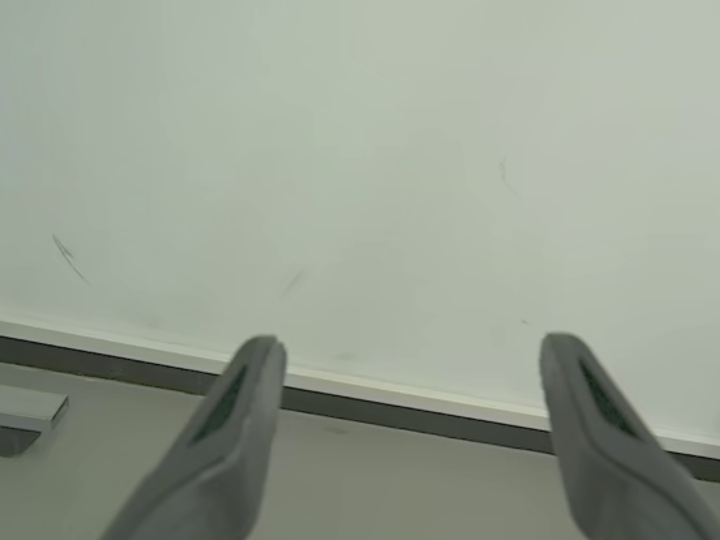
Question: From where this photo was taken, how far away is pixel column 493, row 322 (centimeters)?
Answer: 70.8

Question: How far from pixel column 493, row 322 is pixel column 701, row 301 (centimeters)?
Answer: 22.7

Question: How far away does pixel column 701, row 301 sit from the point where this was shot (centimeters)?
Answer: 68.0

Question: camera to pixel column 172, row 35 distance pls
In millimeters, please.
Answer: 569

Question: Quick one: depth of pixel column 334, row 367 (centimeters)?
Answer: 74.9

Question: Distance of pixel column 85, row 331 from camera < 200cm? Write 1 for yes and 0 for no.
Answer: 1

